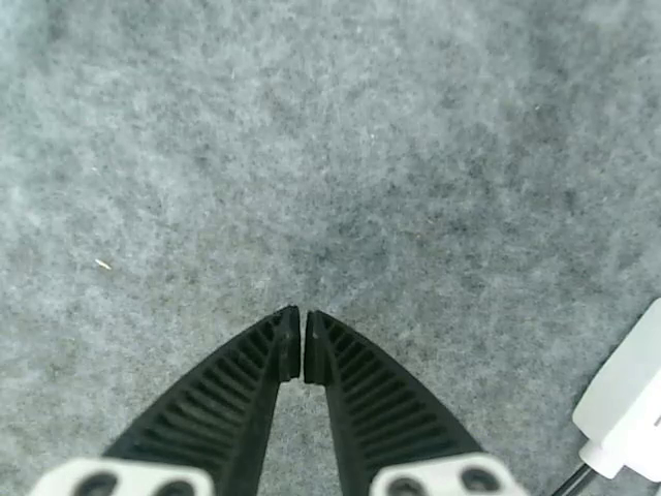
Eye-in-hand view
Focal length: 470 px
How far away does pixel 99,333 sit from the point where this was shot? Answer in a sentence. Pixel 99,333 sits 0.138 m from the camera.
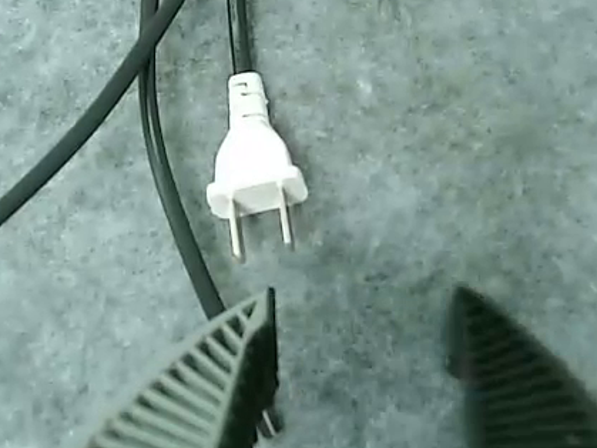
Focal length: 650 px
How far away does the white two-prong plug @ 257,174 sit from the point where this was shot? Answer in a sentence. The white two-prong plug @ 257,174 sits 0.145 m from the camera.
